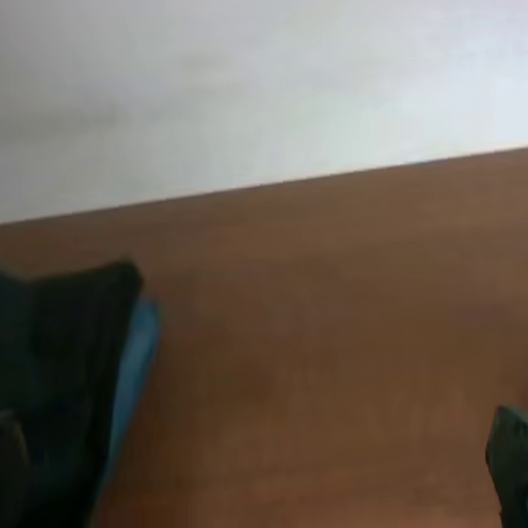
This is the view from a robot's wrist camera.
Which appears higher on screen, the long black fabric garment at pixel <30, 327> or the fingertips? the long black fabric garment at pixel <30, 327>
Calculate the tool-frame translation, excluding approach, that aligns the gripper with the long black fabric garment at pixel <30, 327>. left by 6.8 inches, down by 5.0 inches
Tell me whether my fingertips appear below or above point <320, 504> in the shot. above
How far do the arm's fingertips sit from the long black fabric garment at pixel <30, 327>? ~12.2 inches
